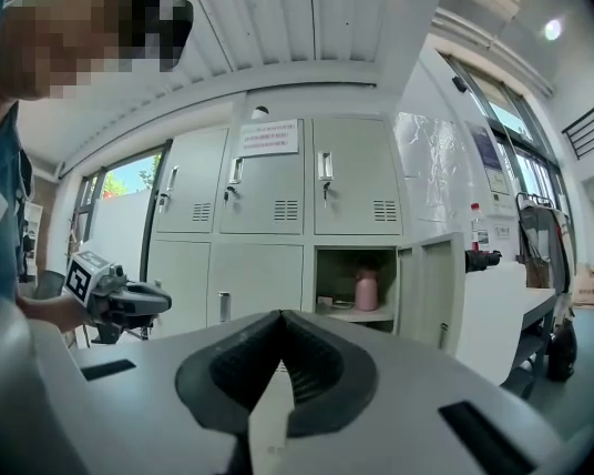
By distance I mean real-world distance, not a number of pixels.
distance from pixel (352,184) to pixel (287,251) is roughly 11.3 in
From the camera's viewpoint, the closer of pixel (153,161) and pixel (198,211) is pixel (198,211).
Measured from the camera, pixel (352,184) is 19.5 in away.
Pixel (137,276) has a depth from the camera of 49.9 in.
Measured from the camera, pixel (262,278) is 18.7 in away.
